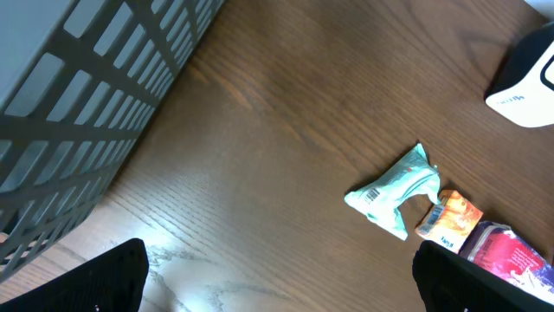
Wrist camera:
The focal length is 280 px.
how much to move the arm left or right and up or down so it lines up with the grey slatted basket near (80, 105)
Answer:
104 mm left, then 32 mm up
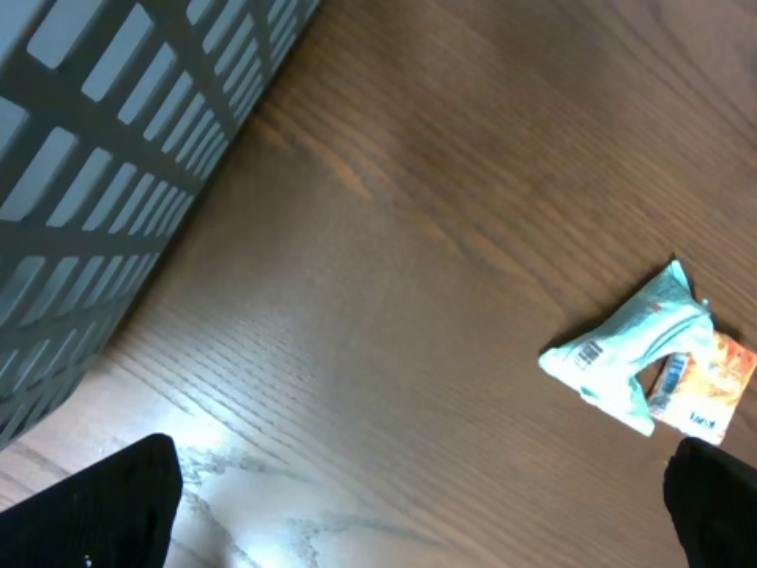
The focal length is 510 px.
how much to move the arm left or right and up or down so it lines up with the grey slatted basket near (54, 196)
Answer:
103 mm left, then 32 mm up
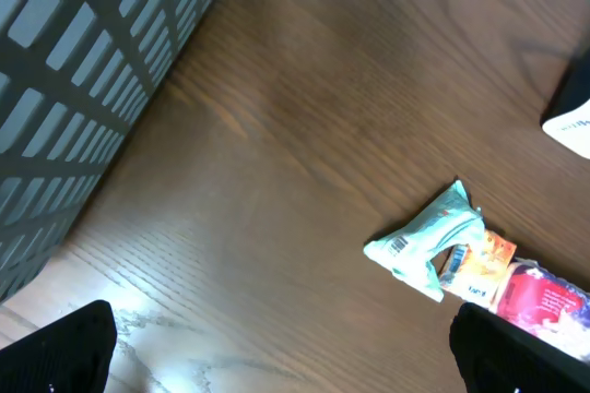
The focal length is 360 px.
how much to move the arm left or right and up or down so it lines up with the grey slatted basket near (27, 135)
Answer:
105 mm left, then 31 mm up
